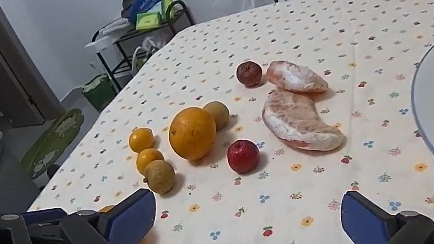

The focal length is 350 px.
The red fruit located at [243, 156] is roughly 2.5 cm across.
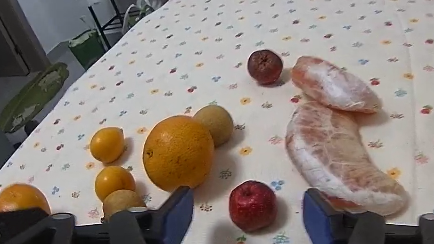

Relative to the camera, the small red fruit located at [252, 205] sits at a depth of 16.3 cm.
